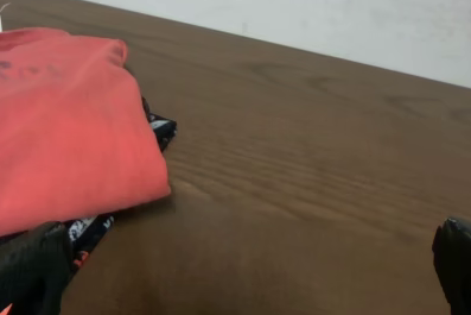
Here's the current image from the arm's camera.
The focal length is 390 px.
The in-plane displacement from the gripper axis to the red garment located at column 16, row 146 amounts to 5.6 in left and 2.1 in down.
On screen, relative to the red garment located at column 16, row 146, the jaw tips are lower.
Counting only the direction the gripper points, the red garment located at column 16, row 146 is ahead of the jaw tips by 4.9 in.
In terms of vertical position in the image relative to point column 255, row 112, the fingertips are further down.
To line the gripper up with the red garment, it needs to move 5.6 in left.
